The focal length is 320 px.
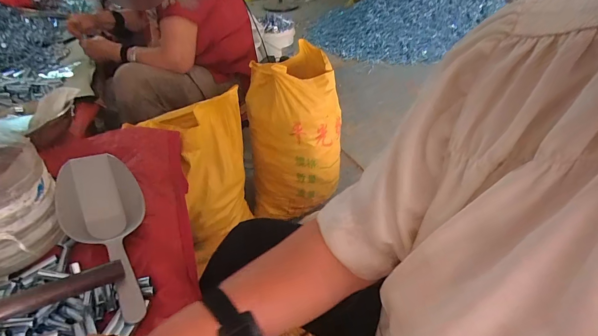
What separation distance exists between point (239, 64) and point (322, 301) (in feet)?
2.86

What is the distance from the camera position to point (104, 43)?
2.816ft

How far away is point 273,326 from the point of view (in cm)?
32.2

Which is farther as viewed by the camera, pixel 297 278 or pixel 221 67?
pixel 221 67

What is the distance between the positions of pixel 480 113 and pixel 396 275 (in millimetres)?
153

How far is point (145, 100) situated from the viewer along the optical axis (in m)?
0.89

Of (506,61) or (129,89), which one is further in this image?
(129,89)

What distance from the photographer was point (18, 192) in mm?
391

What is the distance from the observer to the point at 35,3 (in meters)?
1.19

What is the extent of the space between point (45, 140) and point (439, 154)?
0.70 meters

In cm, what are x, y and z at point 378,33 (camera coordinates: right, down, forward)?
(51.8, -88.3, 211.6)

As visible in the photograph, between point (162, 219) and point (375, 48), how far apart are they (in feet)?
6.34

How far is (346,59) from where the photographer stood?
6.917 feet

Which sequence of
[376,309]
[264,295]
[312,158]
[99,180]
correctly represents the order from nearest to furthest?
[264,295] < [376,309] < [99,180] < [312,158]

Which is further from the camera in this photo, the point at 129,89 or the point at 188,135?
the point at 129,89

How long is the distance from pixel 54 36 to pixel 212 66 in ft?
1.73

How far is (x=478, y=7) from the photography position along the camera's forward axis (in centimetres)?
204.5

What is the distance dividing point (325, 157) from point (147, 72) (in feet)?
1.74

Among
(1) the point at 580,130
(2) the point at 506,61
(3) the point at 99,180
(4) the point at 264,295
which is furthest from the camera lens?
(3) the point at 99,180

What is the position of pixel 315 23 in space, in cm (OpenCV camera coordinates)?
(12.8, -113.3, 253.8)

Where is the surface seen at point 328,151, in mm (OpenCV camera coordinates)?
(88, -48, 957)

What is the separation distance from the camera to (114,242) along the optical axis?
441 millimetres

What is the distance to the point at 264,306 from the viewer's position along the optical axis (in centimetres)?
31.3
